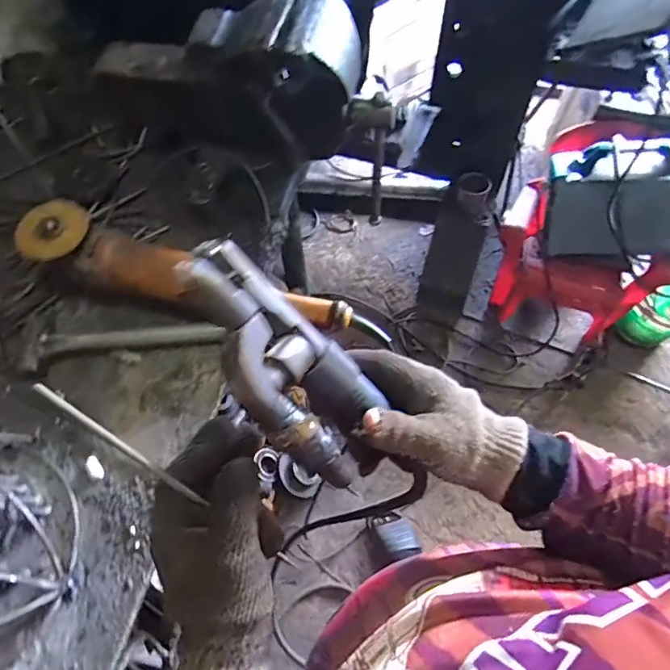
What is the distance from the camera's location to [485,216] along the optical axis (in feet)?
4.799

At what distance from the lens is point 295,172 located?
64.9 cm

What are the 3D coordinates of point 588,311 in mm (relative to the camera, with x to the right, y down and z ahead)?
(739, -69, 1444)

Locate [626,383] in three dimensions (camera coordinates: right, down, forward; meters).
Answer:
(0.861, 0.142, 1.460)

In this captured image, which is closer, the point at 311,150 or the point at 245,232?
the point at 311,150

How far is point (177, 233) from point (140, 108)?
20.1cm

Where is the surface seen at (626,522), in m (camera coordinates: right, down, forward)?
(0.199, 0.128, 0.338)

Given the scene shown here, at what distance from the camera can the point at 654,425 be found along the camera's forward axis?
1.410 meters

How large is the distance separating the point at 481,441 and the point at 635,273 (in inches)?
50.47

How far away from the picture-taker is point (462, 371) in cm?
151.4

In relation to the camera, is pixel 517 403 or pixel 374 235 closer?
pixel 517 403

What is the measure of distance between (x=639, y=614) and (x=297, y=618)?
3.796ft

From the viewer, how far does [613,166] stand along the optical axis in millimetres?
1214

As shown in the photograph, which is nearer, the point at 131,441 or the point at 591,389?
the point at 131,441

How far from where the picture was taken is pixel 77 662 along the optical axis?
0.424 metres

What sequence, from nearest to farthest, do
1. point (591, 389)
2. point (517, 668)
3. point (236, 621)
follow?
point (517, 668)
point (236, 621)
point (591, 389)

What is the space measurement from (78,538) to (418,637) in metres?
0.343

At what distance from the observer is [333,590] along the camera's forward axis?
1241 millimetres

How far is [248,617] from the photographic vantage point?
0.296m

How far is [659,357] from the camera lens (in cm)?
152.5

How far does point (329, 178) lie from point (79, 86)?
1.175 metres

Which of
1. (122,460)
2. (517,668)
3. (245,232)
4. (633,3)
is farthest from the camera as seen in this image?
(633,3)

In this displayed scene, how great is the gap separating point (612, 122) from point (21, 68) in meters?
1.266
